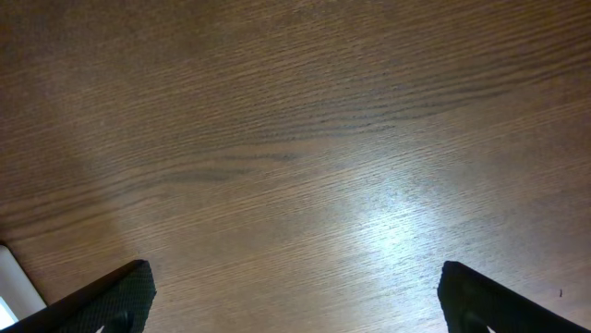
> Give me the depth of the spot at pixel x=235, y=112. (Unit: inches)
8.1 in.
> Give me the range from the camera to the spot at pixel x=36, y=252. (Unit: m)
0.221 m.
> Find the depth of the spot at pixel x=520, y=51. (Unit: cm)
21.4 cm.
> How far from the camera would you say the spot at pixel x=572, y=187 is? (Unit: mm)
258 mm.
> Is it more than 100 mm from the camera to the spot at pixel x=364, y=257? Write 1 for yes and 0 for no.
1
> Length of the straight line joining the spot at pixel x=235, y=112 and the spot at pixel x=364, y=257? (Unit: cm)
16.1 cm.
